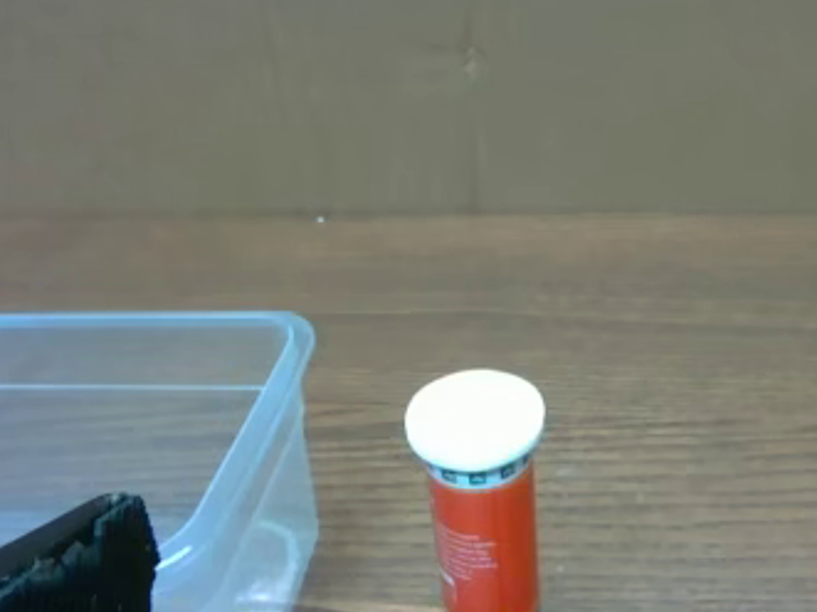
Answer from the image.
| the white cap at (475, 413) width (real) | 1.3 inches |
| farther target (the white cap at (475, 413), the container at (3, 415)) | the container |
